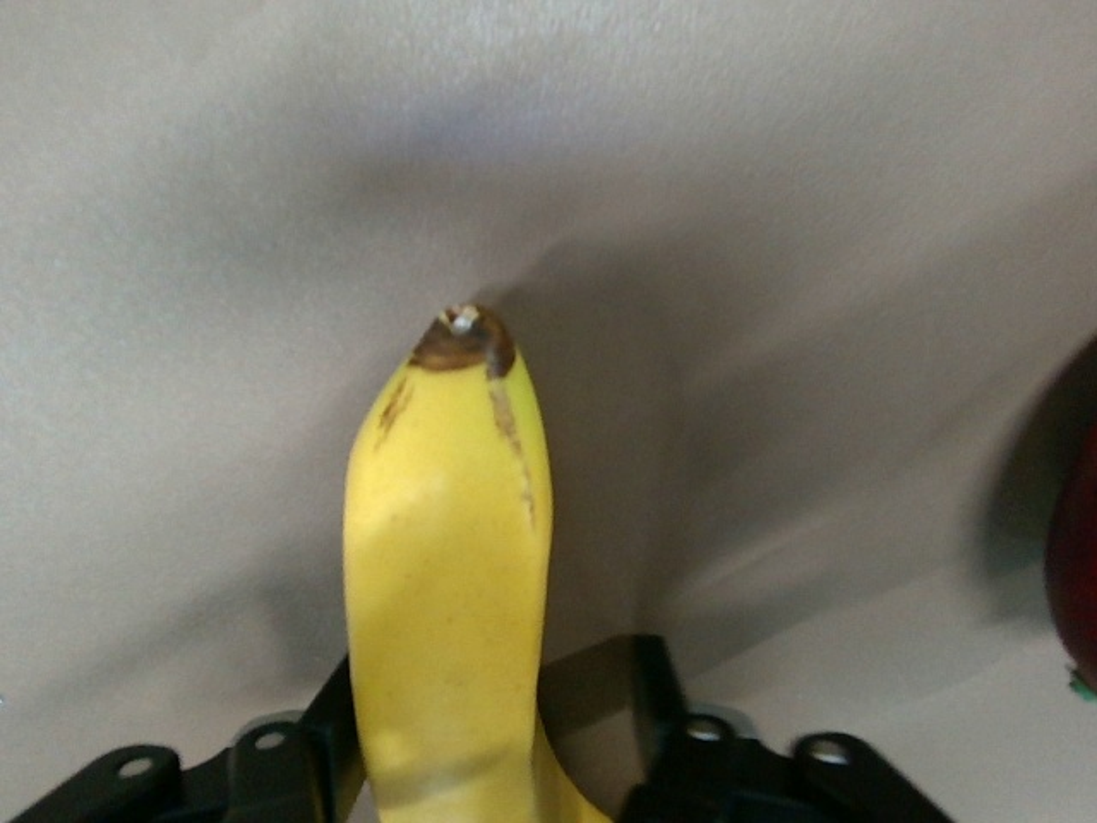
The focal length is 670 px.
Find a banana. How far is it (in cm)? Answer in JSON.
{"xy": [448, 518], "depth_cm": 9.9}
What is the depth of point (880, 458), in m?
0.135
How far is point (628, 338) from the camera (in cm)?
12.3
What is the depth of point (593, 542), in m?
0.141
